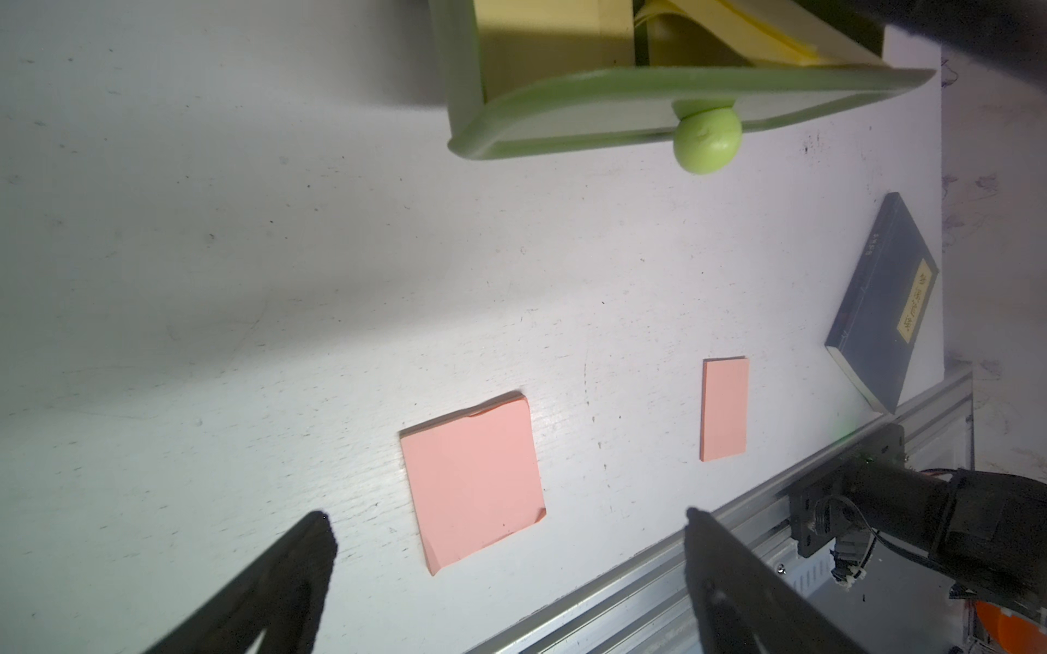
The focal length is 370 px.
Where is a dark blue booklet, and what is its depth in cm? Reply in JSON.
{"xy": [870, 341], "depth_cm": 38.2}
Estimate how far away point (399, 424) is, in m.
0.201
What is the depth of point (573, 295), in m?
0.242
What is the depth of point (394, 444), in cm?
20.1
